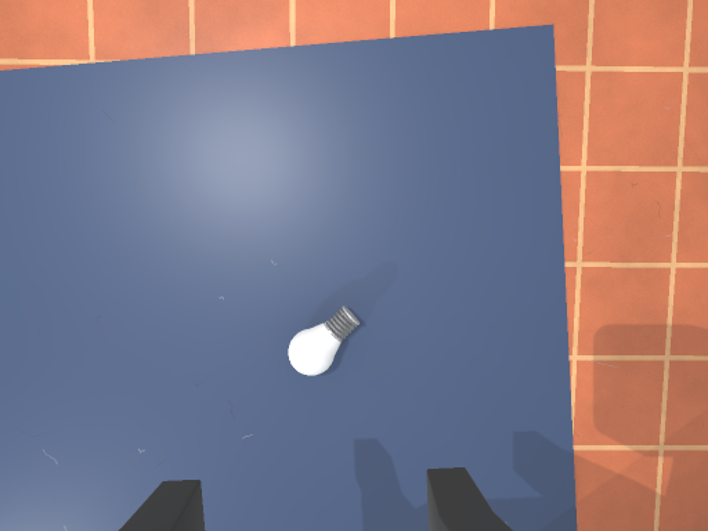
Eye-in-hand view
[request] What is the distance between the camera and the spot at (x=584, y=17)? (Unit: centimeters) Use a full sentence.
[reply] Looking through the camera, the spot at (x=584, y=17) is about 28.1 cm away.
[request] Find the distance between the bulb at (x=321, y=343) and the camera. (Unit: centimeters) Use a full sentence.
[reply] The distance between the lens and the bulb at (x=321, y=343) is 27.2 cm.
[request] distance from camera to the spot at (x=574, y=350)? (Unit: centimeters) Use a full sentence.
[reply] The camera's distance to the spot at (x=574, y=350) comes out to 29.8 cm.
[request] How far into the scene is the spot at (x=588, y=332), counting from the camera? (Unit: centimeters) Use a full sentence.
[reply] The depth of the spot at (x=588, y=332) is 29.7 cm.
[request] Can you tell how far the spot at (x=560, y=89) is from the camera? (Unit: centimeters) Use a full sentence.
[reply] The scene depth at the spot at (x=560, y=89) is 28.4 cm.
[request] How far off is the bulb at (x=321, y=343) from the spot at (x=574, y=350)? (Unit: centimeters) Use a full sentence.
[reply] From the spot at (x=574, y=350) to the bulb at (x=321, y=343) it is 14.6 cm.
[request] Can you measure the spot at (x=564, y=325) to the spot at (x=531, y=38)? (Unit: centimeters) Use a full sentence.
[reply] Going straight from the spot at (x=564, y=325) to the spot at (x=531, y=38) covers 15.9 cm.
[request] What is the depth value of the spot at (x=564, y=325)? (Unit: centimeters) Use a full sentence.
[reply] The spot at (x=564, y=325) lies at roughly 29.6 cm from the camera.
